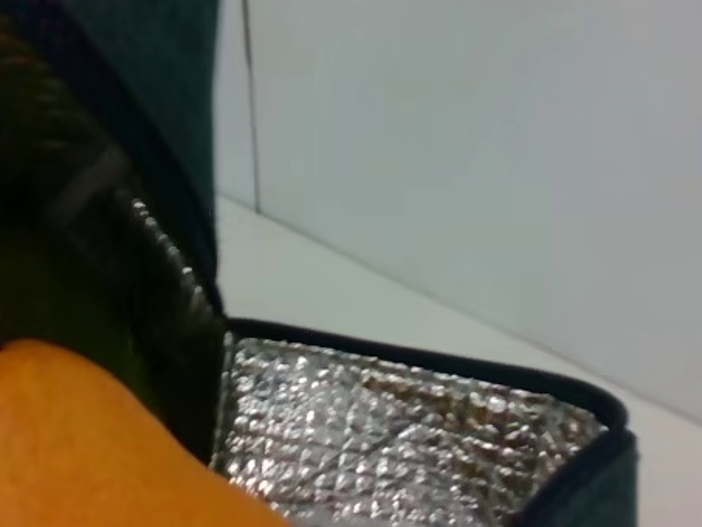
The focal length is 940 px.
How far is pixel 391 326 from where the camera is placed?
0.526 m

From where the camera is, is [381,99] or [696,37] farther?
[381,99]

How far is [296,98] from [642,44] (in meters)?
0.250

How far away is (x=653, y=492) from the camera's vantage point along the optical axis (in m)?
0.397

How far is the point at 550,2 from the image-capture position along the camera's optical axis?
411mm

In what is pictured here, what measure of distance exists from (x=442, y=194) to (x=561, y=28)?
121 mm

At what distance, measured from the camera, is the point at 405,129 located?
509 mm

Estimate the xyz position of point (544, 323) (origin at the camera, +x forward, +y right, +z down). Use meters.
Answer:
(0.475, 0.098, 0.030)

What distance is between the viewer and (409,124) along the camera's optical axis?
1.656 ft

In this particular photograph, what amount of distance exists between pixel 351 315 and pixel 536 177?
150mm

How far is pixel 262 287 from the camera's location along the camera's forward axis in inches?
22.77

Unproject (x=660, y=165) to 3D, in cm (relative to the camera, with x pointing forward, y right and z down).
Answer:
(38.7, 12.8, -4.1)

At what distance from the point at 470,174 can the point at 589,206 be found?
0.245ft

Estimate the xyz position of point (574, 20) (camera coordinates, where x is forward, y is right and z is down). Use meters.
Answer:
(0.404, 0.096, -0.105)

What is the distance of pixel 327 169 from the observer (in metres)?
0.575

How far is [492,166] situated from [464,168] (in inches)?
0.79

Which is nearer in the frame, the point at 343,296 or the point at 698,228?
the point at 698,228

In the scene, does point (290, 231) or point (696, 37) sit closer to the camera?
point (696, 37)

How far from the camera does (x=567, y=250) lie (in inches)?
17.49

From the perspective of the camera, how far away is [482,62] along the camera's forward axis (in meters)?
0.451

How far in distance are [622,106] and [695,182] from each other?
0.151 ft
